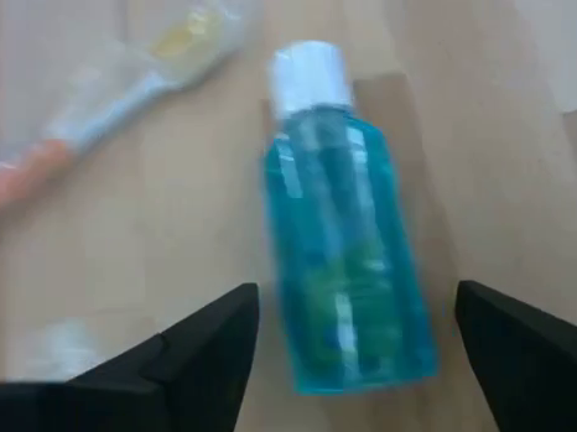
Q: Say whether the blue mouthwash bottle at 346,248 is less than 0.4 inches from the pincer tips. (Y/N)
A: N
